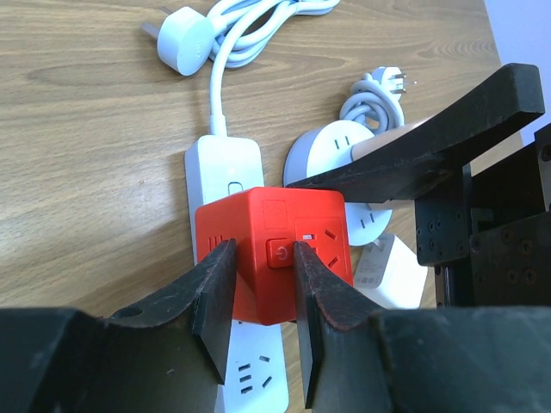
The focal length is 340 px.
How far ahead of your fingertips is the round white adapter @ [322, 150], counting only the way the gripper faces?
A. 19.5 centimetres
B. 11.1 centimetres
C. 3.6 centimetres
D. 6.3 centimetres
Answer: B.
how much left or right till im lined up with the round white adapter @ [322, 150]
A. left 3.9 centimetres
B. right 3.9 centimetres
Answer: B.
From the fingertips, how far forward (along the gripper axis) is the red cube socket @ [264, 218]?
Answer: 0.7 centimetres
